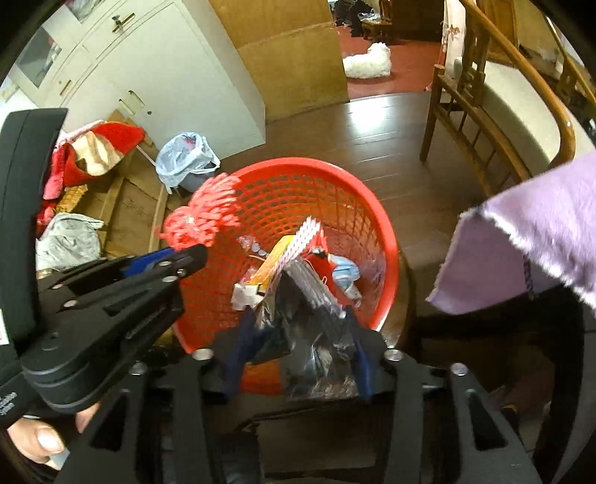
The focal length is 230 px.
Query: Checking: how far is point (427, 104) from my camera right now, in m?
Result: 0.956 m
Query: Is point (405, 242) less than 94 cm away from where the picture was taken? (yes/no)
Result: Yes
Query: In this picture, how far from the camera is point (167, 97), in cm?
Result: 65.7 cm
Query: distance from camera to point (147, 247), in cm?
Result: 75.7 cm
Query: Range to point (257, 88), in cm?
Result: 102.9 cm
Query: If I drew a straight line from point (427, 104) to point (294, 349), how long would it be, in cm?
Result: 144.0 cm
